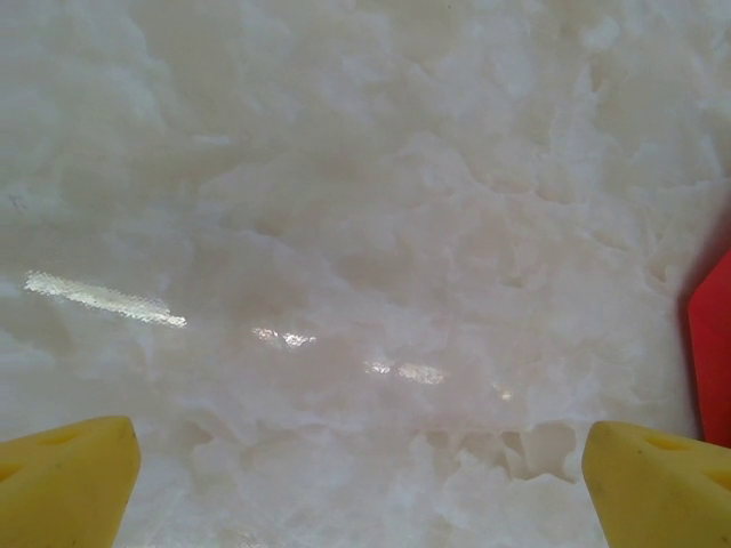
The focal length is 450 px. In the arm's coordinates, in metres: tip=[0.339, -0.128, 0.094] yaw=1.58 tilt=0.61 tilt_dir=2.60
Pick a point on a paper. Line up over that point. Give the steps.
Paper: at (714, 343)
Where the gripper would land: (285, 378)
Error right in the image ≈ 0.200 m
Error up in the image ≈ 0.010 m
Image right, in the arm's axes = (cos(yaw), sin(yaw)) = (cos(1.58), sin(1.58)) = (-0.009, 1.000)
Image up, in the arm's axes = (-sin(yaw), cos(yaw)) = (-1.000, -0.009)
Move = error right × image right + error up × image up = 0.200 × (-0.009, 1.000) + 0.010 × (-1.000, -0.009) = (-0.012, 0.200) m
Goal = tip + move = (0.339, -0.128) + (-0.012, 0.200) = (0.327, 0.072) m
Distance to move = √((-0.012)² + 0.200²) = 0.200 m
Already lined up (within 0.02 m)? 0.200 ≥ 0.02, so no
